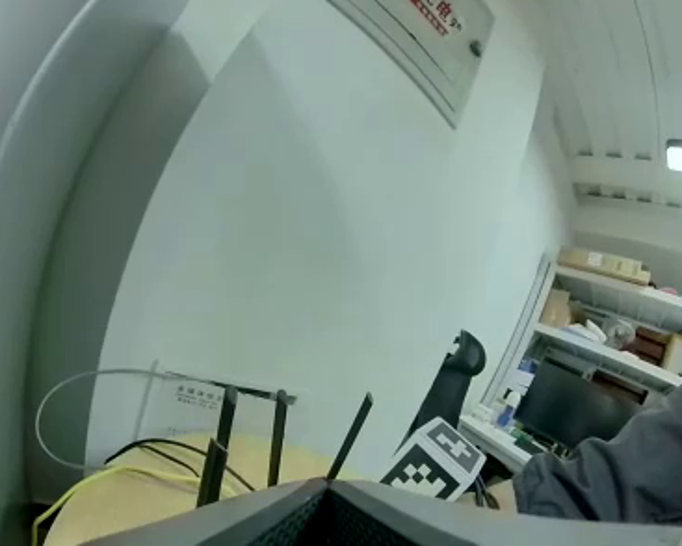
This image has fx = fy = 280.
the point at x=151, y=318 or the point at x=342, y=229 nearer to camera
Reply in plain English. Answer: Pretty sure it's the point at x=151, y=318.
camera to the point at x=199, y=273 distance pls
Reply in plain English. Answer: That's 451 millimeters.
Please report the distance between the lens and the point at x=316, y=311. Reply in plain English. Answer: Roughly 590 millimeters from the viewpoint.
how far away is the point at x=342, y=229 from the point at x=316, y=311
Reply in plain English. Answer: That's roughly 181 millimeters.
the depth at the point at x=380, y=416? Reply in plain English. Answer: Maybe 766 millimeters.
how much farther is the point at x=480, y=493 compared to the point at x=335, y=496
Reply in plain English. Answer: Looks like 101 millimeters.
